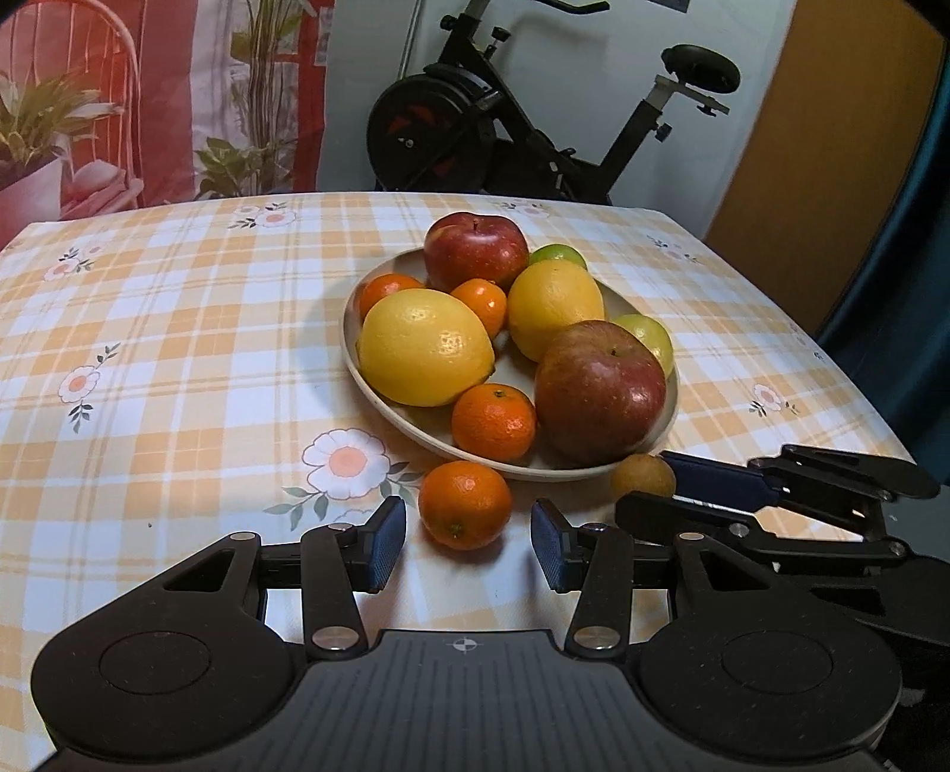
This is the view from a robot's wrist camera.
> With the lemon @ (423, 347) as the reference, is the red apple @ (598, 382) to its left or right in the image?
right
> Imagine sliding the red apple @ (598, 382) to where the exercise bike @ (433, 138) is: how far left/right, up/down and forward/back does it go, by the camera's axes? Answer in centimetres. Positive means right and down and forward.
[-14.8, -78.7, 99.1]
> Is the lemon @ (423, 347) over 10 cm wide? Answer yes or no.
No.
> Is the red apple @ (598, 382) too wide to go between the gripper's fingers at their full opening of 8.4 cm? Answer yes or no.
No.
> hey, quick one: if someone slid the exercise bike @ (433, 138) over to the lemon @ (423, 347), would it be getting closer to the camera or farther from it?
closer
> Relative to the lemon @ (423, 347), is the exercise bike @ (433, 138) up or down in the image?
up
